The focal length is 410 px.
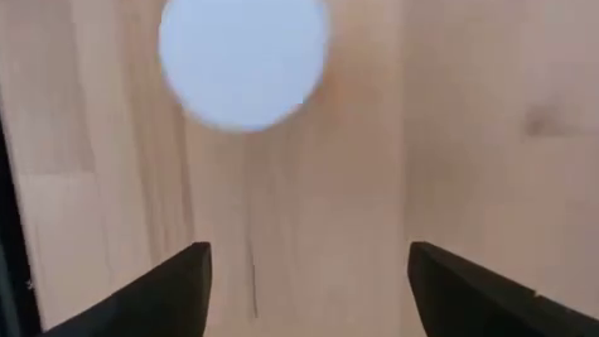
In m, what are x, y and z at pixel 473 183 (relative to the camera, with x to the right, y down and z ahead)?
(0.071, 0.006, 0.171)

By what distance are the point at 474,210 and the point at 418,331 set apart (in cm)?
6.1

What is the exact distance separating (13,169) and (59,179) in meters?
0.026

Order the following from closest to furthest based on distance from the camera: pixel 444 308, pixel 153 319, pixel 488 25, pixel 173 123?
pixel 153 319, pixel 444 308, pixel 488 25, pixel 173 123

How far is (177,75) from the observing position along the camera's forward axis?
108 millimetres

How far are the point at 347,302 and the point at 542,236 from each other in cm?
8.7

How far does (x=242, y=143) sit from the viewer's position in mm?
179

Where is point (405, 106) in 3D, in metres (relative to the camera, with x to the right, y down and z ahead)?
(0.043, -0.025, 0.169)

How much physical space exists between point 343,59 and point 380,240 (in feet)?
0.256

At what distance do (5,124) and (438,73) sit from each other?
0.198 metres

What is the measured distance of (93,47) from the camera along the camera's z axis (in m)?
0.179

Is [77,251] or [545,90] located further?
[77,251]

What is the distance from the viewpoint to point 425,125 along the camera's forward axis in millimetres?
169

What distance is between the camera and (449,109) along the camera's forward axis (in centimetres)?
16.7

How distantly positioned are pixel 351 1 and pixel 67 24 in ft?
0.404

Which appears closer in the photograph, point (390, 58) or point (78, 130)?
point (390, 58)

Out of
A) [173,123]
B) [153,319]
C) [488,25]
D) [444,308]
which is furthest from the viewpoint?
[173,123]

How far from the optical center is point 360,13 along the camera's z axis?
0.539 ft

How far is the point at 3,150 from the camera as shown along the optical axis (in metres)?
0.193

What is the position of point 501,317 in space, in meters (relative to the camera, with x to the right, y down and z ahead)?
(0.035, 0.026, 0.071)

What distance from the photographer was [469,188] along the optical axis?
0.171m

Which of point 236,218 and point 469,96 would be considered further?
point 236,218

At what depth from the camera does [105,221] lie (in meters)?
0.193
